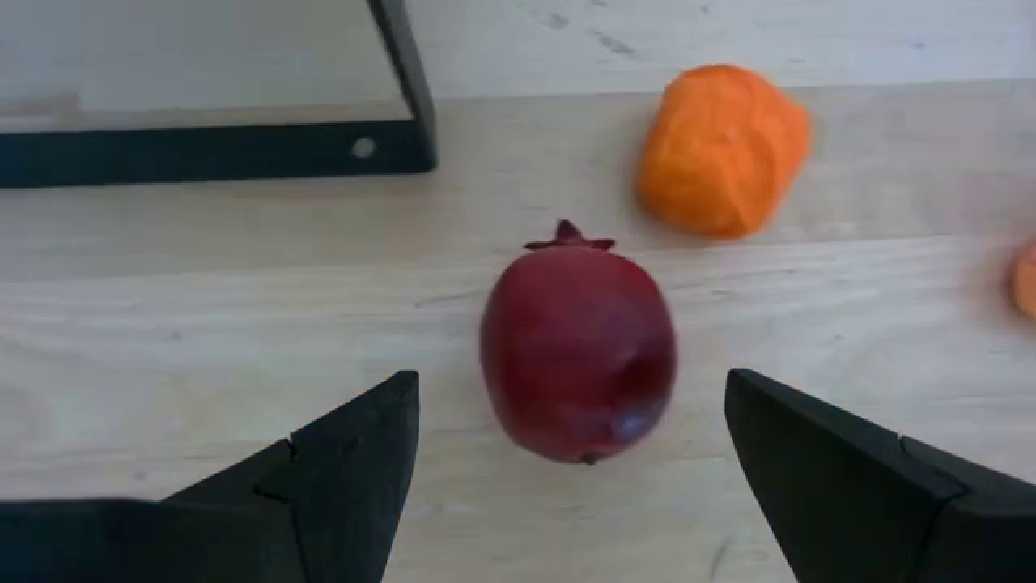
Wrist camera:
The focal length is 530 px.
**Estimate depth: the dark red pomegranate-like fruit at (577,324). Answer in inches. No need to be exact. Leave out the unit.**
4

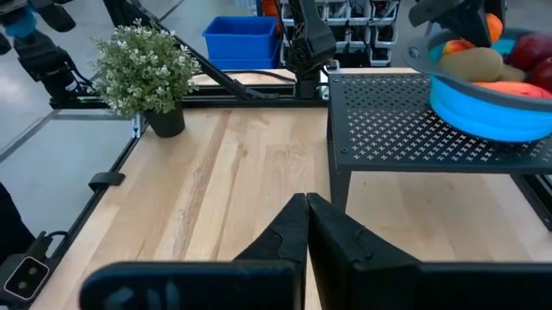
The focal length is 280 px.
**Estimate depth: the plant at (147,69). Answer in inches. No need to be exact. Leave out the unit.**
18

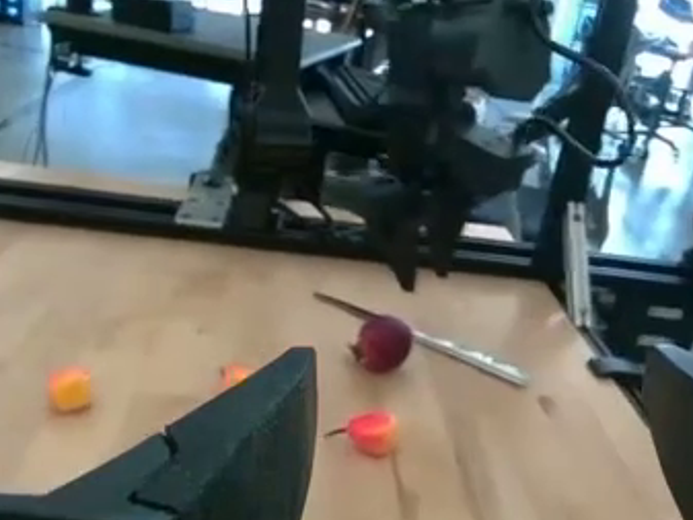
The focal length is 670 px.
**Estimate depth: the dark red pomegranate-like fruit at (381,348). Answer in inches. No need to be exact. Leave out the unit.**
22

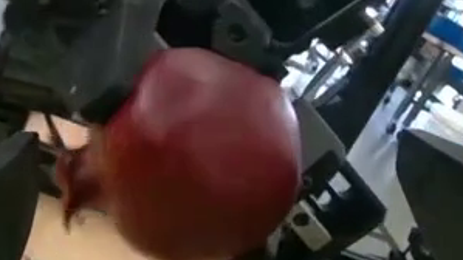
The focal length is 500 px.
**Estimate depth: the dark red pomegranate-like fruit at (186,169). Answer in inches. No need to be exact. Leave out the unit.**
4

